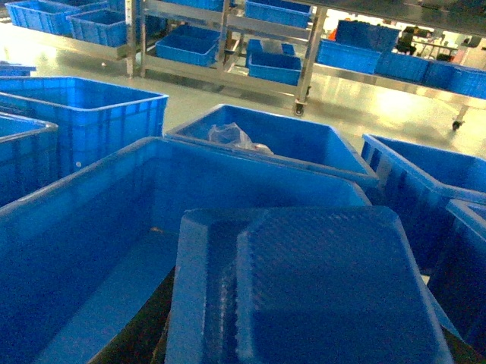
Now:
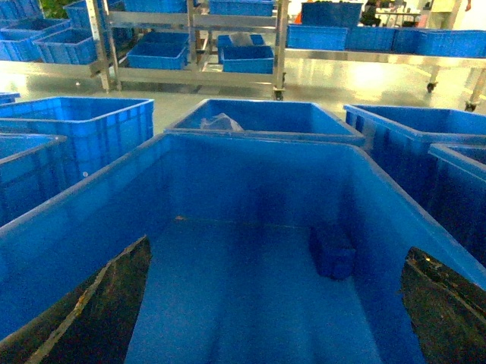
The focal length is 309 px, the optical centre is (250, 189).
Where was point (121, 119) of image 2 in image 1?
[129, 112]
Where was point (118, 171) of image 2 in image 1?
[96, 179]
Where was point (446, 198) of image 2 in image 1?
[458, 264]
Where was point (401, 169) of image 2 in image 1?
[412, 218]
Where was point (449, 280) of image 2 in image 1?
on the gripper
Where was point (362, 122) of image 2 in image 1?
[379, 157]
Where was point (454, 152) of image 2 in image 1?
[475, 215]
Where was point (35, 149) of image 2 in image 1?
[16, 137]
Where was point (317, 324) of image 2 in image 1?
out of view
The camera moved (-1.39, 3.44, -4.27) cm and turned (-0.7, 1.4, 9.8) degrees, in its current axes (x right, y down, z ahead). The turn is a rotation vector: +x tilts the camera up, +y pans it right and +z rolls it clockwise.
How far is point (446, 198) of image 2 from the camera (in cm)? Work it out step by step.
Match in image 1: (458, 264)
Lens distortion: small
With the camera's turn undone = (458, 264) rotated by (0.7, -1.4, -9.8) degrees = (456, 224)
Parallax in y = 224 - 198 = 26 px
Pixels from centre = 224 - 189 = 35 px
Depth = (focal length * move down - pixels from centre * move ahead) / parallax = (309 * 3.44 - 35 * (-4.27)) / 26 = (1062.96 - (-149.45)) / 26 = 1212.41 / 26 = 46.6 cm
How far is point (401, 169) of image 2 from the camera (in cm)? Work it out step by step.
Match in image 1: (412, 218)
Lens distortion: small
With the camera's turn undone = (412, 218) rotated by (0.7, -1.4, -9.8) degrees = (405, 187)
Parallax in y = 187 - 169 = 18 px
Pixels from centre = 187 - 189 = -2 px
Depth = (focal length * move down - pixels from centre * move ahead) / parallax = (309 * 3.44 - (-2) * (-4.27)) / 18 = (1062.96 - 8.54) / 18 = 1054.42 / 18 = 58.6 cm
